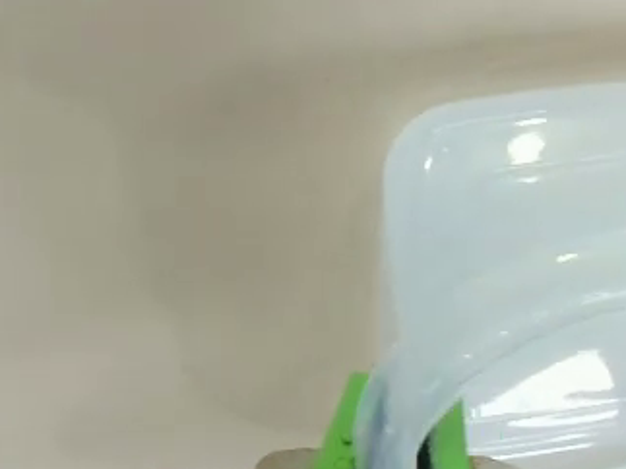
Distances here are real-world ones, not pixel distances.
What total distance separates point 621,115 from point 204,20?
0.118 metres

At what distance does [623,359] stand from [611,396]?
20 mm

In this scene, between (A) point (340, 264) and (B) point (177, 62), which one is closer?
(B) point (177, 62)

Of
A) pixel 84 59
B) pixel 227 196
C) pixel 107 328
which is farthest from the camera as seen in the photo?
pixel 107 328

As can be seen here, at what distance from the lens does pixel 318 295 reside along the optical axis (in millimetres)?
220

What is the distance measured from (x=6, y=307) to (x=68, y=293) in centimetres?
2.4

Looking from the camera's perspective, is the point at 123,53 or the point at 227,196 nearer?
the point at 123,53

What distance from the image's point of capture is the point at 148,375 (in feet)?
0.777

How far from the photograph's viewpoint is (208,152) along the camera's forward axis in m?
0.190

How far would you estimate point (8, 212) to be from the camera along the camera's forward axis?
0.641 ft

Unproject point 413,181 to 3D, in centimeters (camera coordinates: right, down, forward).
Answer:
(2.8, -1.5, 19.5)

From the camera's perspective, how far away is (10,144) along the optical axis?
183 mm

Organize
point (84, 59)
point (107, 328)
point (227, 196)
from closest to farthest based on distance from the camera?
1. point (84, 59)
2. point (227, 196)
3. point (107, 328)

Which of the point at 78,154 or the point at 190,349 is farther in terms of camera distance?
the point at 190,349

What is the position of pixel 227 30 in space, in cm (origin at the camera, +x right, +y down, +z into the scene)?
(-2.2, -5.1, 17.0)

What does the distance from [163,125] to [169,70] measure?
0.62 inches

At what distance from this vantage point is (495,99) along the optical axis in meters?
0.185

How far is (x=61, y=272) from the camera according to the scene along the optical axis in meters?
0.209

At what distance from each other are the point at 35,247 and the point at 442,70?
129mm

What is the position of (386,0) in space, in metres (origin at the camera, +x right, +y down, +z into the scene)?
(0.018, -0.058, 0.168)

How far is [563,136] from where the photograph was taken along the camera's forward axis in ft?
0.619

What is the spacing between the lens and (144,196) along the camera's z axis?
19.6 centimetres
